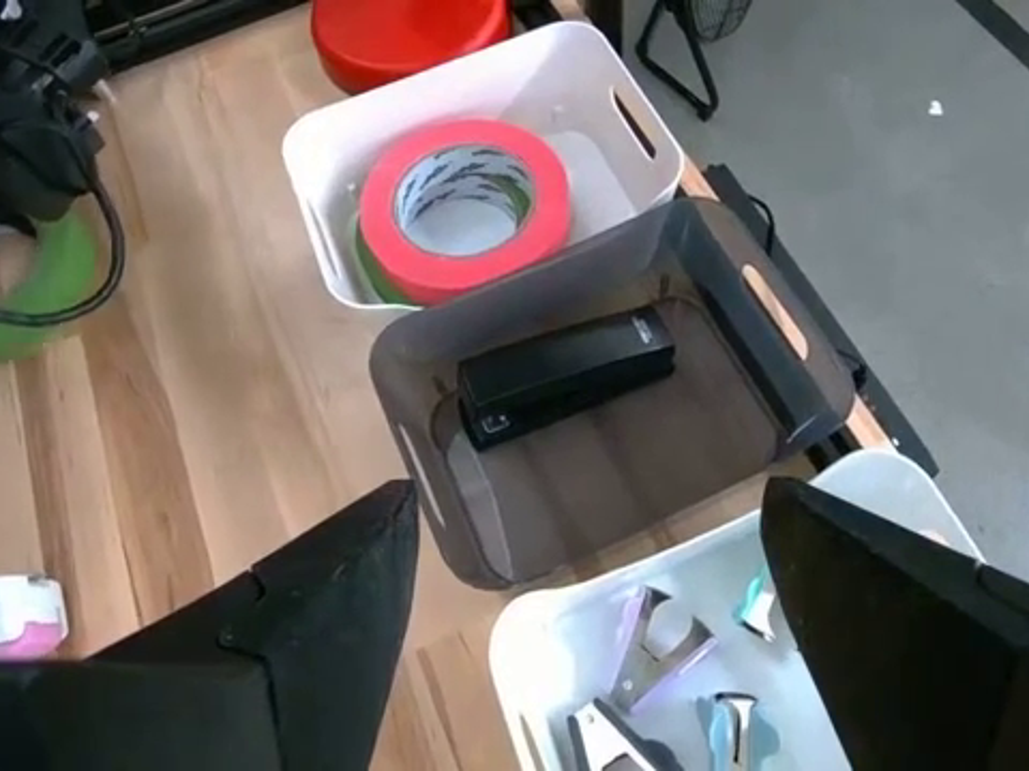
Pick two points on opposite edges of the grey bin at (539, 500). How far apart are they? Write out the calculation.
True size ≈ 14.9 cm
Opposite edges: (556, 258), (668, 517)
Size in the image = √((668 − 556)² + (517 − 258)²) = 282 px
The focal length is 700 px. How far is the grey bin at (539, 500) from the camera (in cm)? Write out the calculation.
Distance from the camera = focal length × true size / size in the image = 700 × 14.9 / 282 = 37.0 cm
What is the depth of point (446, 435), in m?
0.394
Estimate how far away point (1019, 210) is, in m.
1.443
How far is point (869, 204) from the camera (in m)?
1.474
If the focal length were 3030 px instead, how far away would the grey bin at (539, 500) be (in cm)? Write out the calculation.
Distance from the camera = focal length × true size / size in the image = 3030 × 14.9 / 282 = 160.1 cm
